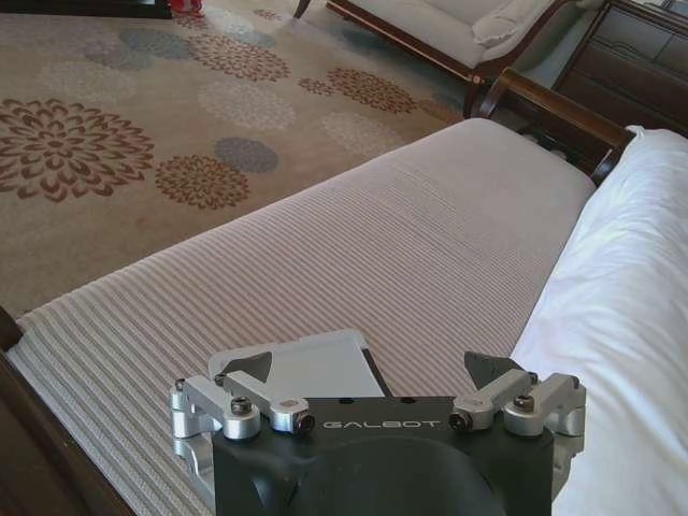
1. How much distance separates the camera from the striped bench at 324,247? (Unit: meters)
0.668 m.
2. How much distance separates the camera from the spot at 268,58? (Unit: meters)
2.434 m.
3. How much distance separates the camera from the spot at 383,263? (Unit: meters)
0.682 m.
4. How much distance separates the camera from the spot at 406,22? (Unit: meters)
2.768 m.
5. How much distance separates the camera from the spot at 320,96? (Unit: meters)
2.293 m.
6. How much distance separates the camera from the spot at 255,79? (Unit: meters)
2.182 m.
